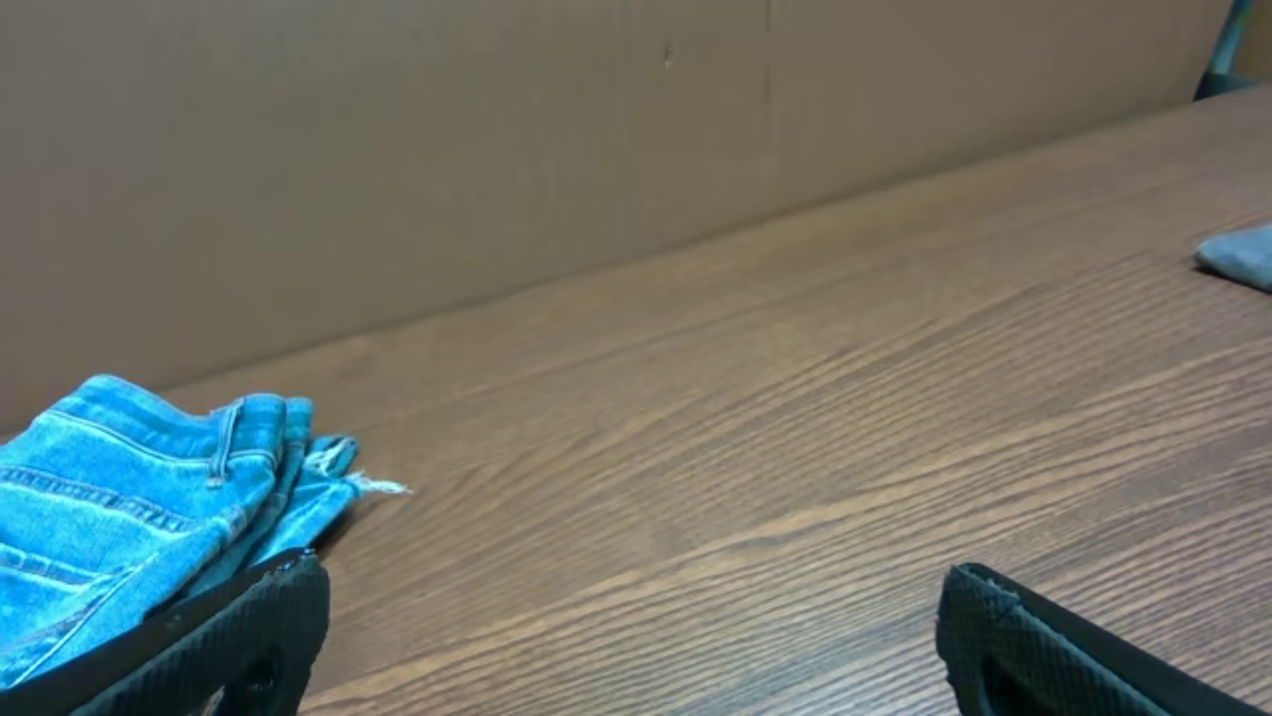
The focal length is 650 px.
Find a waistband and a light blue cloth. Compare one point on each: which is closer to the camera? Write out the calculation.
Waistband: pixel (249, 426), depth ≈ 35.2 cm
Light blue cloth: pixel (1235, 255), depth ≈ 44.1 cm
Depths: 35.2 < 44.1
Answer: waistband
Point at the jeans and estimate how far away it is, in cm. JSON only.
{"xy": [156, 496], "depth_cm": 34.6}
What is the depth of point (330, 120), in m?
0.499
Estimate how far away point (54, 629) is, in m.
0.264
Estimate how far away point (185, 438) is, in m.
0.377
